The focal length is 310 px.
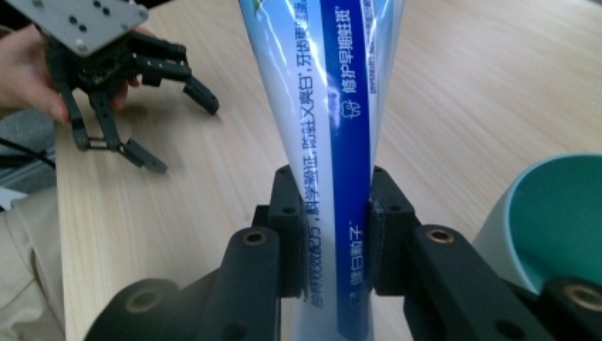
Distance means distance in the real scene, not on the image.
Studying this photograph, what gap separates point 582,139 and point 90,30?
392 millimetres

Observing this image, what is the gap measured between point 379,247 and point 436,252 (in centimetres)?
1.7

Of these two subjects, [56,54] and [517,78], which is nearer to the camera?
[56,54]

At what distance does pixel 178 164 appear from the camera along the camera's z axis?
0.296 metres

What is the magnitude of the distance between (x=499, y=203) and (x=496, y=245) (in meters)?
0.019

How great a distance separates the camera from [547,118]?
27.1cm

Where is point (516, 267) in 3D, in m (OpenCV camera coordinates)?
(0.063, 0.029, 0.090)

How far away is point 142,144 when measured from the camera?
1.042 ft

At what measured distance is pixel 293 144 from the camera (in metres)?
0.082

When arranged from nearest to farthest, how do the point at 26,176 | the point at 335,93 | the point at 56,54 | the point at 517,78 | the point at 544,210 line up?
the point at 335,93
the point at 544,210
the point at 56,54
the point at 517,78
the point at 26,176

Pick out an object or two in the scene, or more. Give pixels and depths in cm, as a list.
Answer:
- teal cup (561,213): 16.9 cm

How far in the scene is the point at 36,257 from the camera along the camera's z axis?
0.328m

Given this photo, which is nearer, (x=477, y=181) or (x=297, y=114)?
(x=297, y=114)

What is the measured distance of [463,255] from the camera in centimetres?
6.3

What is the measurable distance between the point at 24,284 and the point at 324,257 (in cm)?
38.6

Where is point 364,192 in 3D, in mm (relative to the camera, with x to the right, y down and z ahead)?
(17, 6, 83)

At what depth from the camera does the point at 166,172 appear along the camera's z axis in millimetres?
291

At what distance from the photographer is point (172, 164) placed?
29.7 cm
